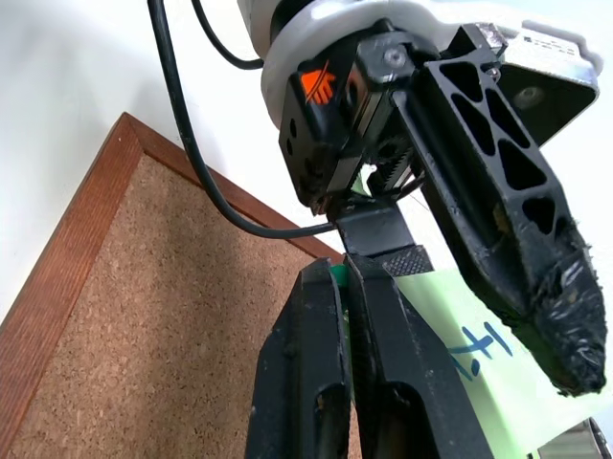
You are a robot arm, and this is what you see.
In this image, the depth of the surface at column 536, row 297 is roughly 7.4 centimetres.
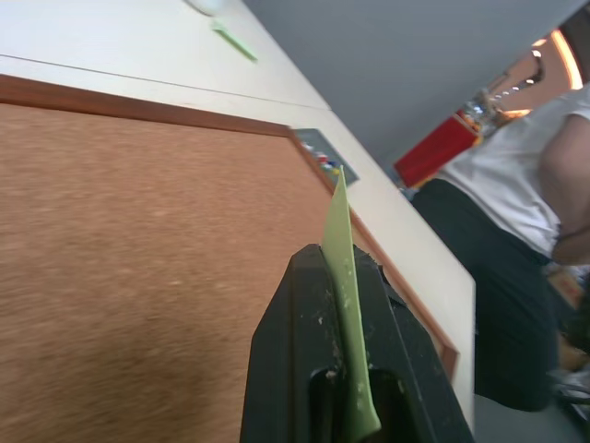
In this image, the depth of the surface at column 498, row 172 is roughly 87.2 centimetres.
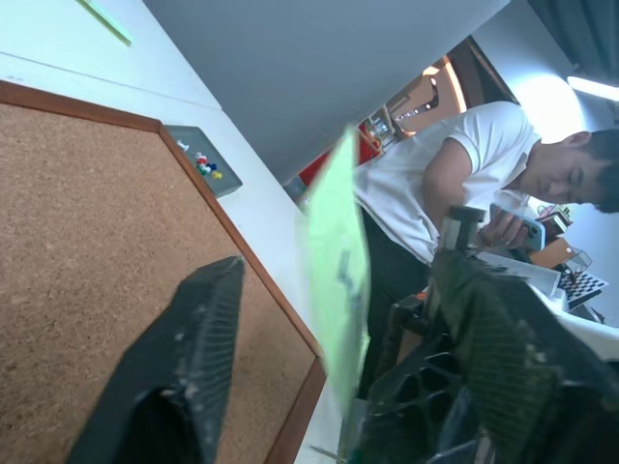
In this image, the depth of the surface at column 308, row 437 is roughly 28.5 centimetres.
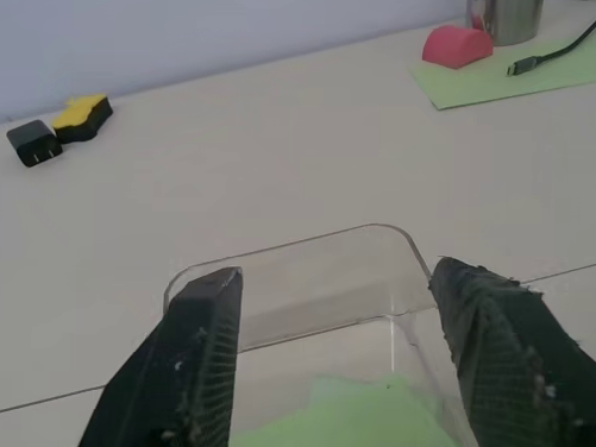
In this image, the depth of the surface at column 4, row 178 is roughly 44.1 centimetres.
